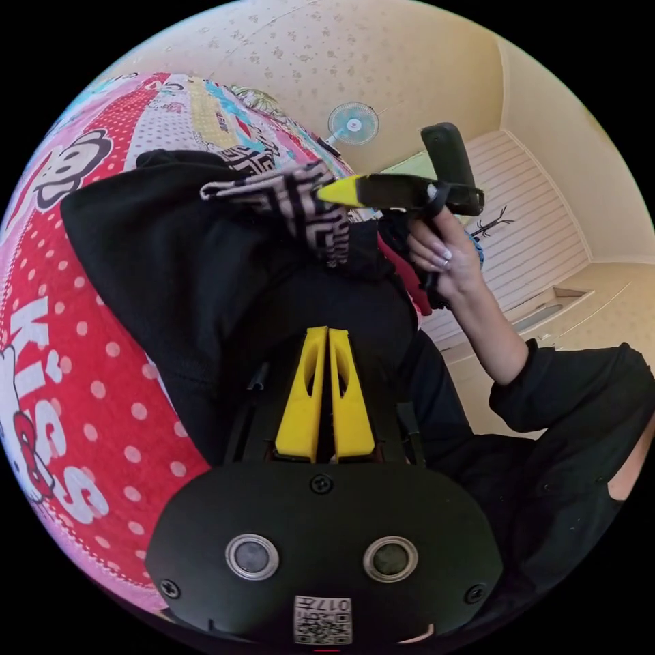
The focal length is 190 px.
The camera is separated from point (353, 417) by 71 millimetres.
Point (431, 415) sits 439 millimetres from the camera.
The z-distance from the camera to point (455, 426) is 405 millimetres.
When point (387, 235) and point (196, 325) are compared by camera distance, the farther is point (387, 235).
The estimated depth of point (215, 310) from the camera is 90 millimetres.
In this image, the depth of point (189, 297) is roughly 88 millimetres.
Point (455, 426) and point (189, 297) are 571 millimetres apart.
